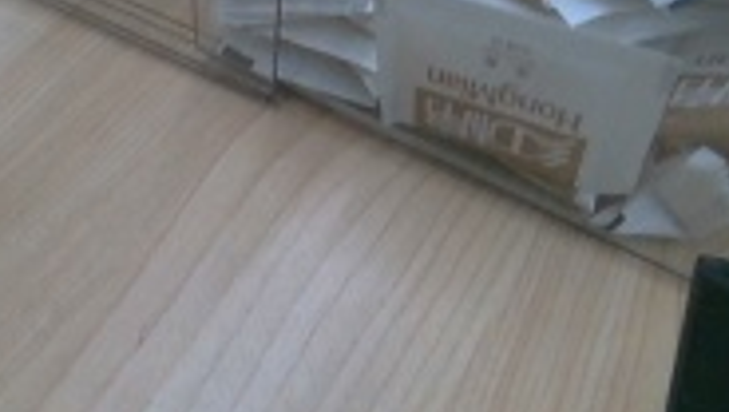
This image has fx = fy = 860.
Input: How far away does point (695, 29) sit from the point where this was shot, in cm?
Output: 20.6 cm.
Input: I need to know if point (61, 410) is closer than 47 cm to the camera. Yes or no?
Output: Yes
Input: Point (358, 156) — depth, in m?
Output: 0.248 m.
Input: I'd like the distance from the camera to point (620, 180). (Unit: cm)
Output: Approximately 22.4 cm.
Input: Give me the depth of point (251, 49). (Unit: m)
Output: I'd say 0.243 m.
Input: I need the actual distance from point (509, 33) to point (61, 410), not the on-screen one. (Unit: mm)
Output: 134 mm or so.
